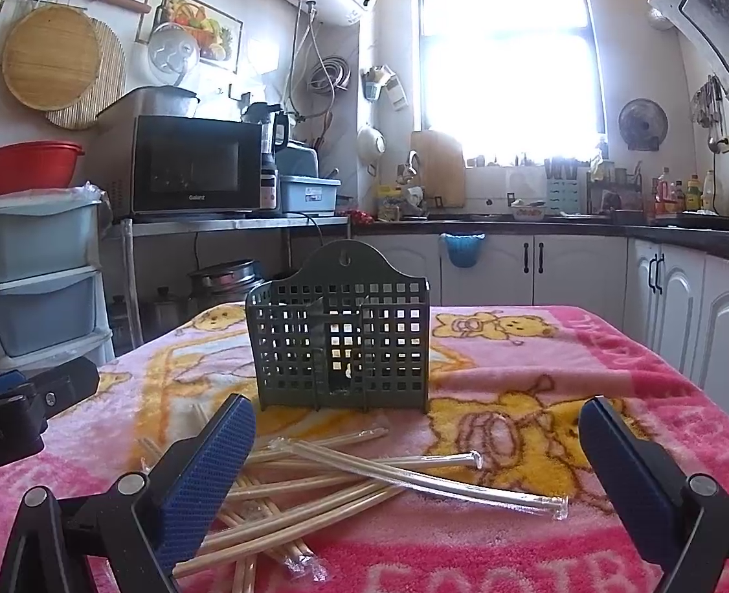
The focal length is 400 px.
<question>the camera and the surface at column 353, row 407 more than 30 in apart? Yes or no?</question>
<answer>no</answer>
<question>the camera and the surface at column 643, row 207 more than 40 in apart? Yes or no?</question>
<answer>yes</answer>
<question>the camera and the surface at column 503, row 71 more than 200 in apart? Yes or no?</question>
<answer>no</answer>
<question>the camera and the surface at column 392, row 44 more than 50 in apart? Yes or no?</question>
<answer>yes</answer>
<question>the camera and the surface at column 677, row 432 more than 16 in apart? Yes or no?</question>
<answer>no</answer>
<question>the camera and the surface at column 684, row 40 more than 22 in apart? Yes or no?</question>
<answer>yes</answer>
